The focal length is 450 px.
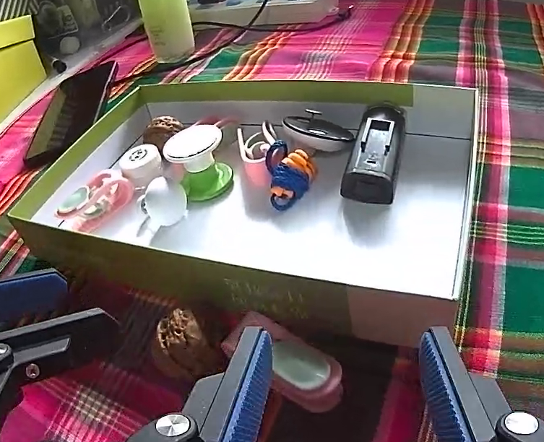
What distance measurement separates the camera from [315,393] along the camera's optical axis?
0.138m

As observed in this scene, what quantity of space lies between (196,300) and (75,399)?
0.245 ft

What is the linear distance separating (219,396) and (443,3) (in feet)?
1.674

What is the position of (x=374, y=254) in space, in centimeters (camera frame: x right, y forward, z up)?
(4.7, 19.9, -1.5)

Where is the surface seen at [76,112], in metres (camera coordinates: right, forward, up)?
(-0.185, 0.381, 0.100)

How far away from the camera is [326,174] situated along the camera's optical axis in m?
0.247

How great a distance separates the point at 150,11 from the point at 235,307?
35.7 centimetres

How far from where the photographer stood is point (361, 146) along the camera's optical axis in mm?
225

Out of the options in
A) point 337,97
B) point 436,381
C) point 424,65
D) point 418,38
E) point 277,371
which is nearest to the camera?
point 436,381

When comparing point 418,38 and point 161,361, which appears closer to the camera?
point 161,361

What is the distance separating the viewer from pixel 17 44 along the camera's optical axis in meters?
0.487

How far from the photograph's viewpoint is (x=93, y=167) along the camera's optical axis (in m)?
0.291

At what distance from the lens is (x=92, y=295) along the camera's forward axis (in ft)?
0.728

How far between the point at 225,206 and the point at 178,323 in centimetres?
9.6

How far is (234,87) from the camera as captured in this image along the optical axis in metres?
0.288

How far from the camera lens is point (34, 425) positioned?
170mm

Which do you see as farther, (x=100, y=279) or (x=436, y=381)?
(x=100, y=279)

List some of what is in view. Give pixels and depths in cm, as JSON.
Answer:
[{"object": "pale green oval inset", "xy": [305, 369], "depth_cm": 14.3}]
